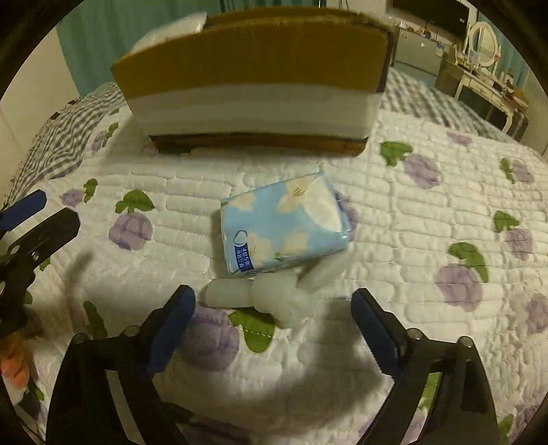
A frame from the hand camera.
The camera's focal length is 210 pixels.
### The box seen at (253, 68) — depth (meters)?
0.099 m

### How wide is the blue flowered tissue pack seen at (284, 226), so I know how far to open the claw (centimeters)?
7.1 cm

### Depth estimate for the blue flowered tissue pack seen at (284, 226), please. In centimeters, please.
11.5 cm

